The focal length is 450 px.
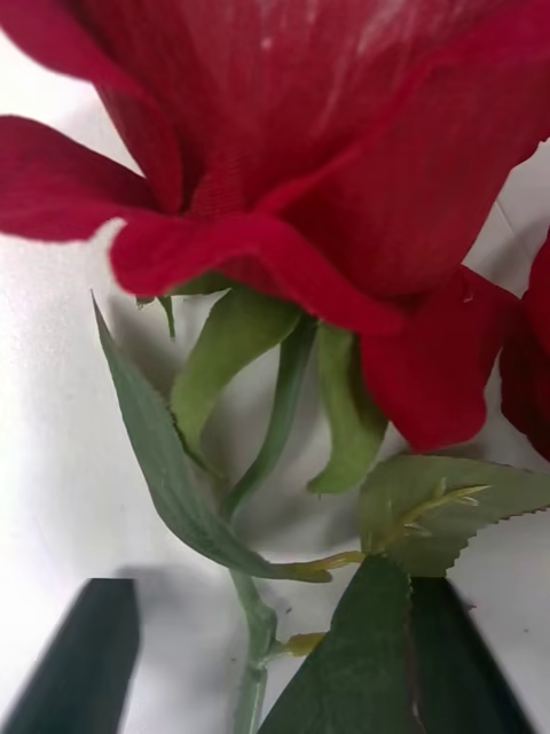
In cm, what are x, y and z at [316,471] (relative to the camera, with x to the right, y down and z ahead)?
(1.0, 2.4, 10.4)

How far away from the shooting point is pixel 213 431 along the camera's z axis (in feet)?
0.335

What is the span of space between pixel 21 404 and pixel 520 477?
109 millimetres

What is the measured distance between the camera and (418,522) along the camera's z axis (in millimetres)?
105

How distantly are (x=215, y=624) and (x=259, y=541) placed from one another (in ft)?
0.076

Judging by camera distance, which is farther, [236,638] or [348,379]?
[236,638]

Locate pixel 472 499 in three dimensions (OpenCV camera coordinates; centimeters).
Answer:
(4.6, 3.0, 10.2)

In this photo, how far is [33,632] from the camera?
105mm

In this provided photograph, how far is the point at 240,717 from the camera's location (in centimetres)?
10.7

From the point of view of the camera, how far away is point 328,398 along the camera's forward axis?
67mm

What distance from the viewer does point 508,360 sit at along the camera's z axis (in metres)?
0.098

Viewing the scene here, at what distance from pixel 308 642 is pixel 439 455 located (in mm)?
52

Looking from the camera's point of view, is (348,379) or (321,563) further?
(321,563)

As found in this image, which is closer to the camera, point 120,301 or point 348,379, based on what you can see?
point 348,379

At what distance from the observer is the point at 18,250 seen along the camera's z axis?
9.7 centimetres

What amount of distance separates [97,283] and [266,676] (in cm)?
10.0

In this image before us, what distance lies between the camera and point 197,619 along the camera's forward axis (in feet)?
0.349

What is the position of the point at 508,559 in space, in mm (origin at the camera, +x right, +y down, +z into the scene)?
(57, 47, 108)

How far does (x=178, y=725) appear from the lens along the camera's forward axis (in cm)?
10.8

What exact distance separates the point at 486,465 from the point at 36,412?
0.099m

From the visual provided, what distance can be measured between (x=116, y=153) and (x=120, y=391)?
51mm
